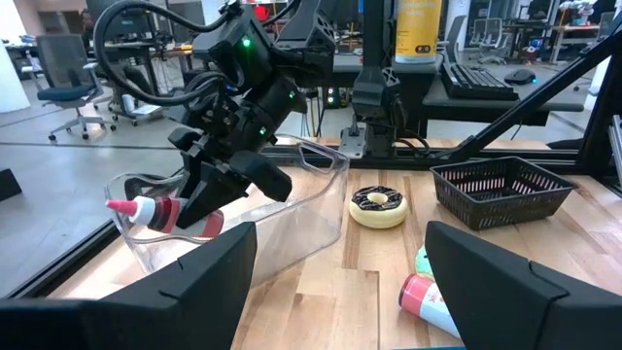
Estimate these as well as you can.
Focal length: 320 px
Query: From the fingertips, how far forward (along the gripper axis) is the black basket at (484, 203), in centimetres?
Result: 25.6 cm
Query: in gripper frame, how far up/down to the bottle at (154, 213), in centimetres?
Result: down 8.1 cm
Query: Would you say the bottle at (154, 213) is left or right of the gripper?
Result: left
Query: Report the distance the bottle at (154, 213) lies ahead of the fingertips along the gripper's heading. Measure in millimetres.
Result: 176 mm
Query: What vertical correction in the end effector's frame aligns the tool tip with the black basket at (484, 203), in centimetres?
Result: down 10.6 cm
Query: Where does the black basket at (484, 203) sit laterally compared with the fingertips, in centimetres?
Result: right 19.9 cm
